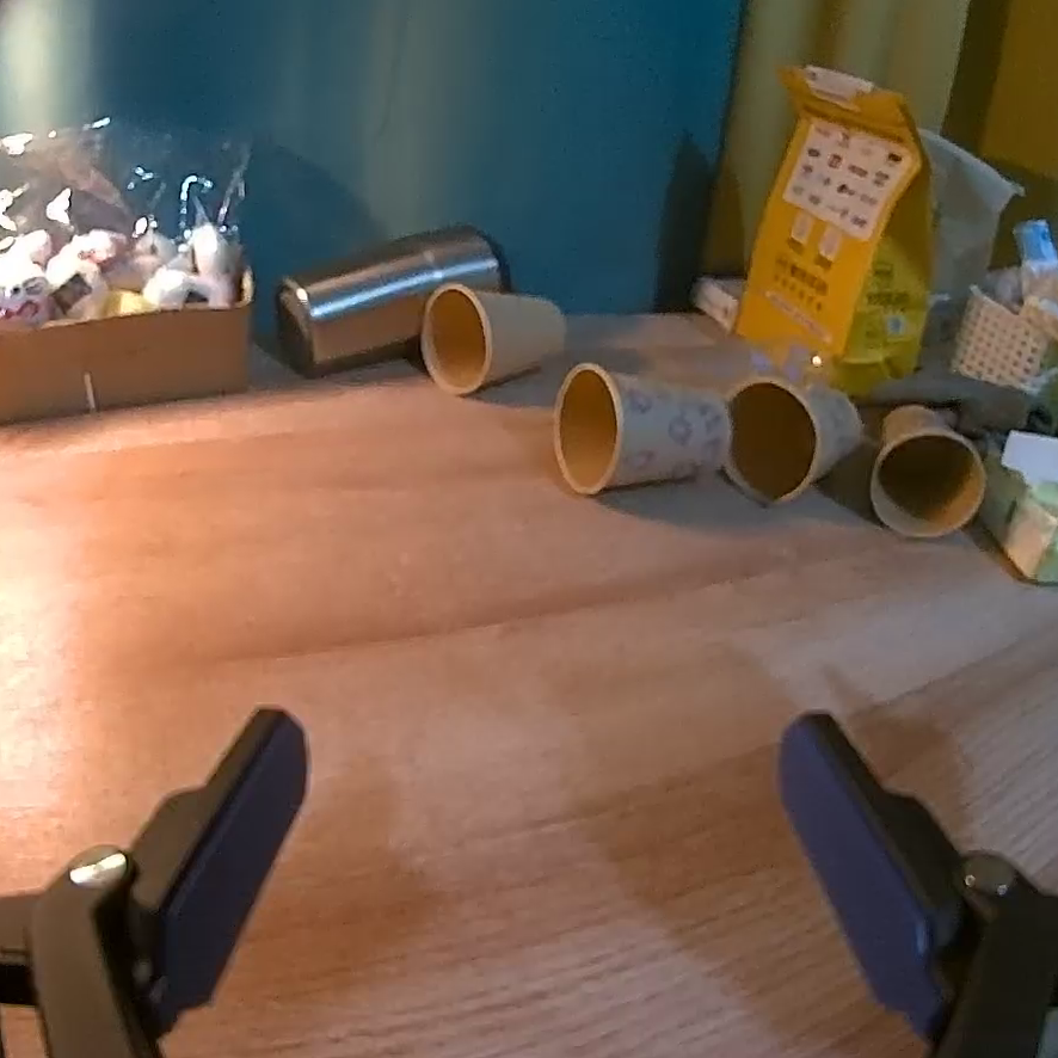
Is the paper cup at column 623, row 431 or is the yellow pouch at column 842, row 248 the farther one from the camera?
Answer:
yellow pouch
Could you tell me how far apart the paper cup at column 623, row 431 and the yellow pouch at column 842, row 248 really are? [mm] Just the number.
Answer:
286
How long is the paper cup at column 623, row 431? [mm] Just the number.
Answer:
102
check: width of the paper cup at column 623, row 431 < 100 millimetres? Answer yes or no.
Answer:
Yes
